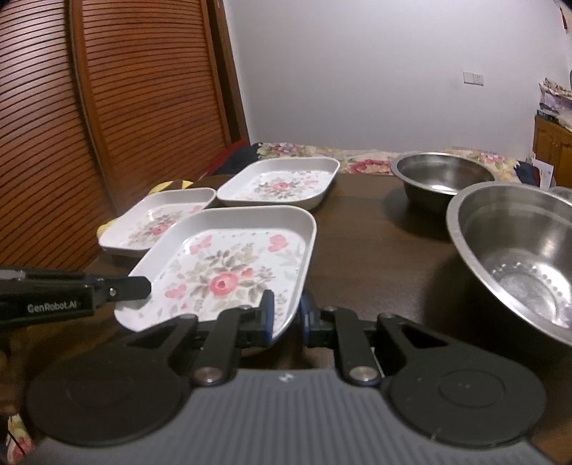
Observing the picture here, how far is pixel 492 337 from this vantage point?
12.6 cm

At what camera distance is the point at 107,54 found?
1.753 ft

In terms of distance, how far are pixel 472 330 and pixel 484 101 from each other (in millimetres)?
2082

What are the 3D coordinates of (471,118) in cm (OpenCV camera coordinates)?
(136.2, -88.1, 147.5)

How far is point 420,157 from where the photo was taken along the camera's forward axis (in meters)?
0.30

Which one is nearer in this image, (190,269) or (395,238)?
(190,269)

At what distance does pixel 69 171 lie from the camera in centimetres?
54.7

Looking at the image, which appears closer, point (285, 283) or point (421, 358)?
point (421, 358)

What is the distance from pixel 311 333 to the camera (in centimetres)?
9.4

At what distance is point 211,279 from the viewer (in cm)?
17.7

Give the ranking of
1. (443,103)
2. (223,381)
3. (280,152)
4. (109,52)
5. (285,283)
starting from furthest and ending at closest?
(443,103)
(280,152)
(109,52)
(285,283)
(223,381)

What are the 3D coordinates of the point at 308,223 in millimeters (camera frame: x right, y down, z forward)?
(14, -9, 188)

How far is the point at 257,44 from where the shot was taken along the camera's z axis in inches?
67.45

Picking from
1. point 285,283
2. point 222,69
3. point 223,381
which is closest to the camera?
point 223,381

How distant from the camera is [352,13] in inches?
53.23

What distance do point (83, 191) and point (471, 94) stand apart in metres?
2.29

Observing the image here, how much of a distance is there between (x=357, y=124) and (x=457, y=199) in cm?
193.4

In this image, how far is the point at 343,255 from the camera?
22.7 centimetres

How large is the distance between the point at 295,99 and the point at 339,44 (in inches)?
23.19

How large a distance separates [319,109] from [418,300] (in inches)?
79.51

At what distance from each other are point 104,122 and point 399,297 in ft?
2.88

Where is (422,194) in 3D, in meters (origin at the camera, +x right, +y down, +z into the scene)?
(0.136, -0.043, 0.244)
